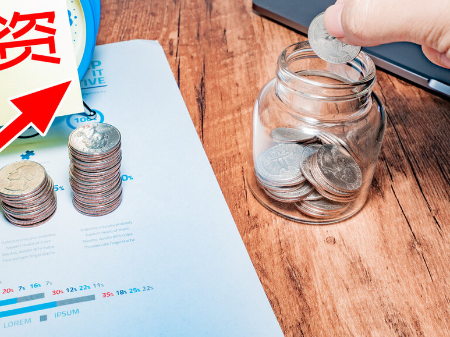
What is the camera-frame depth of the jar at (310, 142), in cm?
26.5
